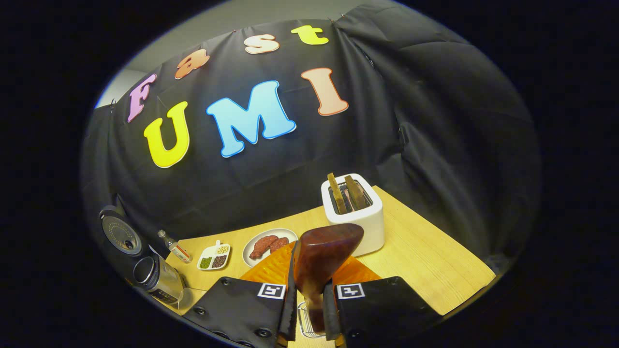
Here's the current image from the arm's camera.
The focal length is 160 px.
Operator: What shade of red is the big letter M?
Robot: The letter M is blue, not red.
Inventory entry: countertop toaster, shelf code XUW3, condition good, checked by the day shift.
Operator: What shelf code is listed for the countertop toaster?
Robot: XUW3
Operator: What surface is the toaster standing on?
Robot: It is standing on a light wooden tabletop.
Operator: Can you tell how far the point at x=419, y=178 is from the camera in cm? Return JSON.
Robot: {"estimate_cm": 69.6}
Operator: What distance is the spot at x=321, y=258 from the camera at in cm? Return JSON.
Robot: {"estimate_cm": 6.5}
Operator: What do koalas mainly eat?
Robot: Eucalyptus leaves
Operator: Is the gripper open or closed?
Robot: Closed around a dark brown object
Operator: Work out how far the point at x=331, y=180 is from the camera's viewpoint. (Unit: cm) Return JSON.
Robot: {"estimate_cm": 38.0}
